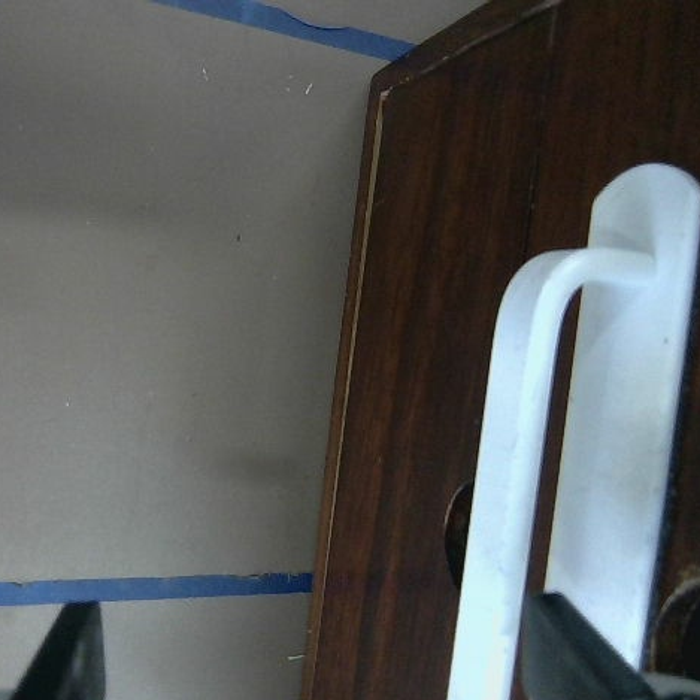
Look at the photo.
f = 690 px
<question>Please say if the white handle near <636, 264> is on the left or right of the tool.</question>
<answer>Right</answer>
